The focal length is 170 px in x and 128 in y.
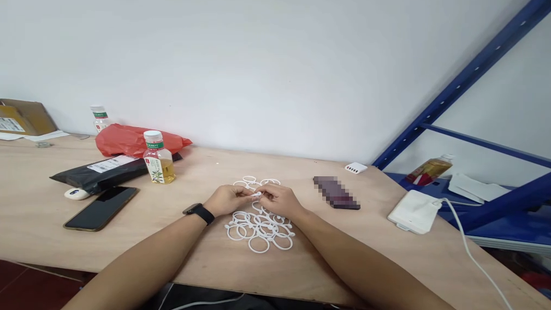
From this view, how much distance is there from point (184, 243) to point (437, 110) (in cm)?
94.3

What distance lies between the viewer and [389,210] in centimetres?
57.5

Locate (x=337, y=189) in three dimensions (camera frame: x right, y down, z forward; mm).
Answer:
(187, 143, 583)

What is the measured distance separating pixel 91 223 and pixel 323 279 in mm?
482

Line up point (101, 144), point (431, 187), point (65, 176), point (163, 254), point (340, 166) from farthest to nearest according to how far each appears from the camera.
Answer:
1. point (431, 187)
2. point (340, 166)
3. point (101, 144)
4. point (65, 176)
5. point (163, 254)

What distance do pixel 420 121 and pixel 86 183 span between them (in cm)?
111.4

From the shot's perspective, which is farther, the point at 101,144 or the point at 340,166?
the point at 340,166

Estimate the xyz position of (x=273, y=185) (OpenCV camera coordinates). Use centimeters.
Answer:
(-0.6, 9.6, 39.8)

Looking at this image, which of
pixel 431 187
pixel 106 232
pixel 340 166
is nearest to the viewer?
pixel 106 232

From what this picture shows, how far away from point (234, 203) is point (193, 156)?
0.378 m

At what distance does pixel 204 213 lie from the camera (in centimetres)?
31.3

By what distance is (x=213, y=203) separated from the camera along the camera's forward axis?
0.332 m

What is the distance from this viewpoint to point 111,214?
294 mm

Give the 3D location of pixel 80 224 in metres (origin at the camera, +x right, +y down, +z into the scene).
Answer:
(-0.402, 0.192, 0.254)

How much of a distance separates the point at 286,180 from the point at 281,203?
0.246 m

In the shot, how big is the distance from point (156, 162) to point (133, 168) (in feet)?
0.396

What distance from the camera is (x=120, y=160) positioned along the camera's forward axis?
1.466 ft

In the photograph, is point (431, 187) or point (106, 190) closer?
point (106, 190)

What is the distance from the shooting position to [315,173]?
2.322 ft

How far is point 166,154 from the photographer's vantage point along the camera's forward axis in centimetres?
40.8

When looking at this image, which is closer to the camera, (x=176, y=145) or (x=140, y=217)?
(x=140, y=217)

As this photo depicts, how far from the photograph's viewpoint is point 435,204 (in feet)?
1.734

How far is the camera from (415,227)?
1.651 feet
